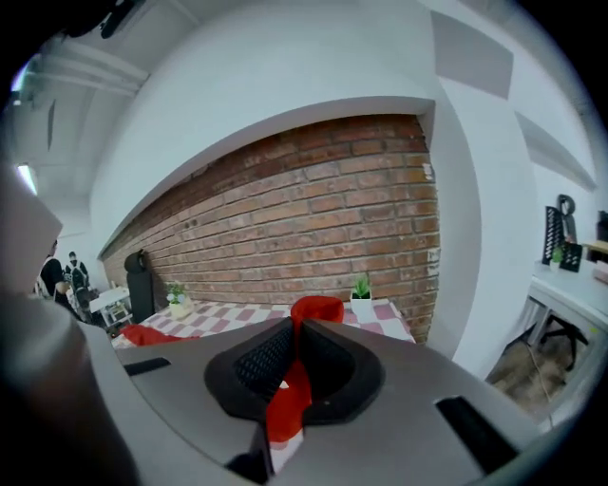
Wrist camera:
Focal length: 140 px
1. what depth is the spot at pixel (190, 135) at
A: 0.396 m
B: 1.859 m
C: 0.858 m
D: 0.183 m
A
2. Tell me the distance from the camera to the spot at pixel (316, 171).
A: 2.663 m
B: 0.838 m
C: 1.494 m
D: 0.470 m
D
3. Determine whether the spot at pixel (256, 239) is positioned farther from the camera than the spot at pixel (366, 155).
A: Yes
B: No
A
4. For the spot at pixel (316, 269) and the spot at pixel (367, 191), whose distance to the camera is larger?
A: the spot at pixel (316, 269)
B: the spot at pixel (367, 191)
A
5. What's the distance to the spot at pixel (424, 252) from the camera position?
A: 0.289 m
B: 0.437 m
B
